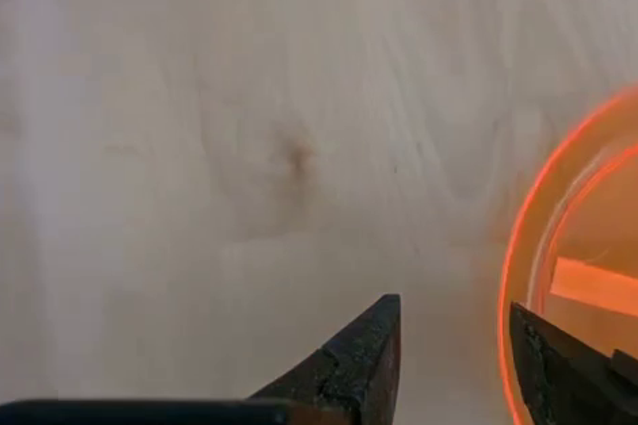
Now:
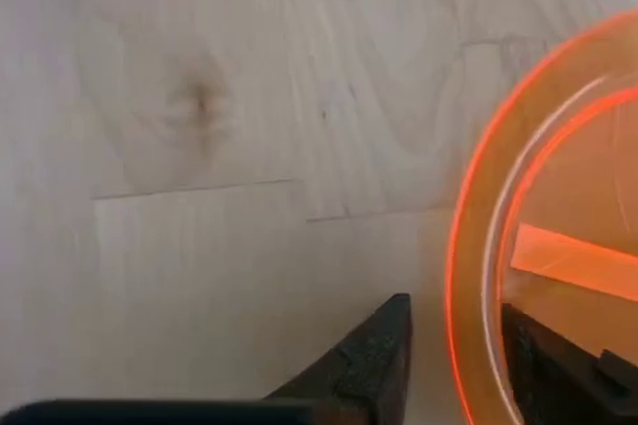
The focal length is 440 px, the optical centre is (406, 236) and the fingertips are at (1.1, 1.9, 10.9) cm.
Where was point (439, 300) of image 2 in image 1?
[493, 323]
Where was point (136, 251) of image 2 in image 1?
[252, 282]
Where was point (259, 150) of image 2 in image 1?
[345, 201]
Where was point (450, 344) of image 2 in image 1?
[501, 361]
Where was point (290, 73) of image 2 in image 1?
[368, 136]
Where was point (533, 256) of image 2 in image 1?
[568, 284]
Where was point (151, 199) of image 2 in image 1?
[261, 241]
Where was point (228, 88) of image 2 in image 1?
[319, 149]
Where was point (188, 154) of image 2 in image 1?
[288, 205]
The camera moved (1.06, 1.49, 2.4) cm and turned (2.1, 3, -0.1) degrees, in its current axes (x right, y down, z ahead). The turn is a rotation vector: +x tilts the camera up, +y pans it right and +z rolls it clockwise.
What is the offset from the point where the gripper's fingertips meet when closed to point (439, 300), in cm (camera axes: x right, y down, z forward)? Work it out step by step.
In image 1: (493, 323)
Lens distortion: small
Corrected for the turn = (493, 323) rotated by (-2.1, -3, 0.1) degrees = (470, 339)
Parallax in y = 339 − 300 = 39 px
Pixels from centre = 339 − 236 = 103 px
Depth = (focal length × move down − pixels from centre × move ahead) / parallax = (440 × 1.49 − 103 × 2.4) / 39 = (655.6 − 247.2) / 39 = 408.4 / 39 = 10.5 cm
Right of the camera = (x − centre x) × depth / focal length = (439 − 406) × 10.5 / 440 = 0.8 cm
Down from the camera = (y − centre y) × depth / focal length = (300 − 236) × 10.5 / 440 = 1.5 cm
From the fingertips = (right, down, depth) − fingertips = (0.8, 1.5, 10.5) − (1.1, 1.9, 10.9) = (-0.3, -0.4, -0.4) cm
Would closing now pinch that exact spot? yes
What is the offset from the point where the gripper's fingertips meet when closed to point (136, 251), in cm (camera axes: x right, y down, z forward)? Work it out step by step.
In image 1: (252, 282)
Lens distortion: small
Corrected for the turn = (252, 282) rotated by (-2.1, -3, 0.1) degrees = (225, 299)
Parallax in x = 225 − 136 = 89 px
Pixels from centre = 225 − 406 = -181 px
Depth = (focal length × move right − pixels from centre × move ahead) / parallax = (440 × 1.06 − (-181) × 2.4) / 89 = (466.4 − (-434.4)) / 89 = 900.8 / 89 = 10.1 cm
Right of the camera = (x − centre x) × depth / focal length = (136 − 406) × 10.1 / 440 = -6.2 cm
Down from the camera = (y − centre y) × depth / focal length = (251 − 236) × 10.1 / 440 = 0.3 cm
From the fingertips = (right, down, depth) − fingertips = (-6.2, 0.3, 10.1) − (1.1, 1.9, 10.9) = (-7.3, -1.6, -0.8) cm
Would closing now pinch that exact spot? no
